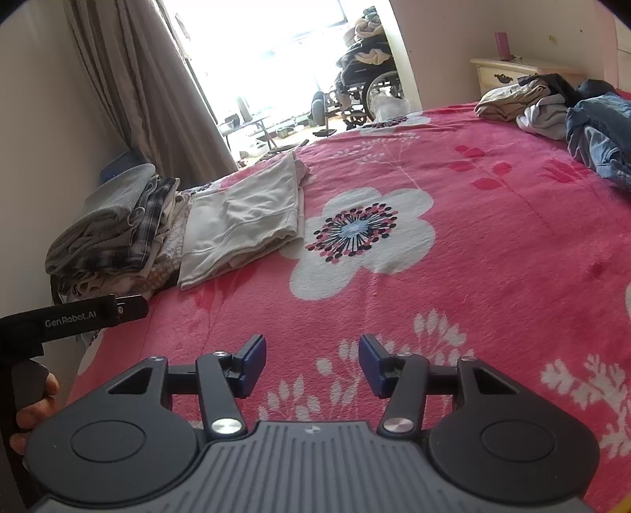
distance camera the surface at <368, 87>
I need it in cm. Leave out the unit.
179.7
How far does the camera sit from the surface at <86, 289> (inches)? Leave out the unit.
17.2
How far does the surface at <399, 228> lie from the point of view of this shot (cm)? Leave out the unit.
37.9
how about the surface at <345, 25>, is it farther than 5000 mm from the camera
nope
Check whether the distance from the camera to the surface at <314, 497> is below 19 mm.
nope
